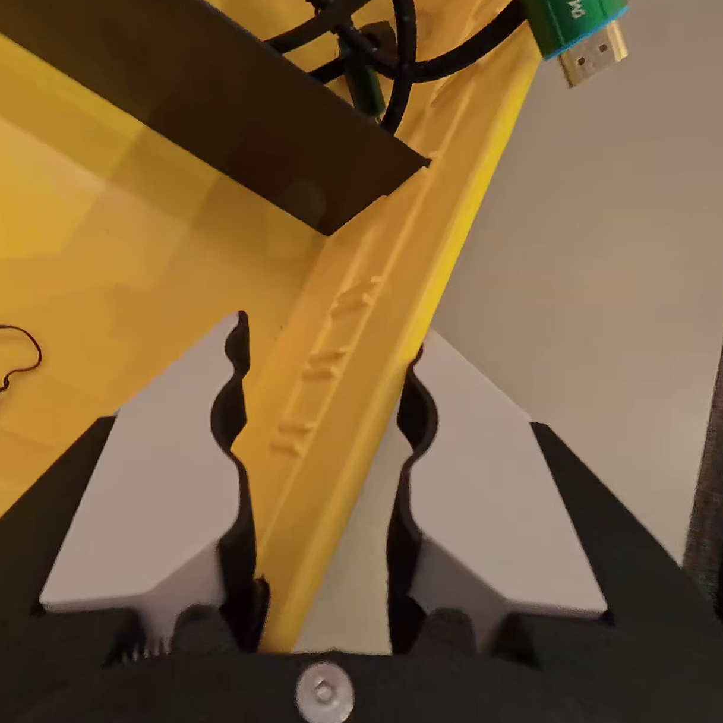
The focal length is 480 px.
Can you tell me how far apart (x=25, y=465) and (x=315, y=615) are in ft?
0.412

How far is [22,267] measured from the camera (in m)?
0.166

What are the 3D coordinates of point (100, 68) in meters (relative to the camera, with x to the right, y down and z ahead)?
(-0.095, -0.106, 0.166)

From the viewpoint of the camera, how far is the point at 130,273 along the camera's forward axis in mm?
181

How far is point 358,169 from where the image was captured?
16.5 centimetres

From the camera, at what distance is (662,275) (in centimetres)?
30.1

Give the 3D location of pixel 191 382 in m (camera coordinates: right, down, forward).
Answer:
(-0.037, 0.004, 0.099)

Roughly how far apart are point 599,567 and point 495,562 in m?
0.014

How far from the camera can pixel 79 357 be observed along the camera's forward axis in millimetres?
171

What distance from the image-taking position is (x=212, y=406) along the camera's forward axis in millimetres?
93

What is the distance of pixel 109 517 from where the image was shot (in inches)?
2.74

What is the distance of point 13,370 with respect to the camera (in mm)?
161

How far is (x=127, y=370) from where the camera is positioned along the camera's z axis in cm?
17.7

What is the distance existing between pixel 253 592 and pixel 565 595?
0.067 metres

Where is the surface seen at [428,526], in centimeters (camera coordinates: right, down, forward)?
(1.0, 2.5, 7.3)

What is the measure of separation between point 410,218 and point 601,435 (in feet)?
0.612
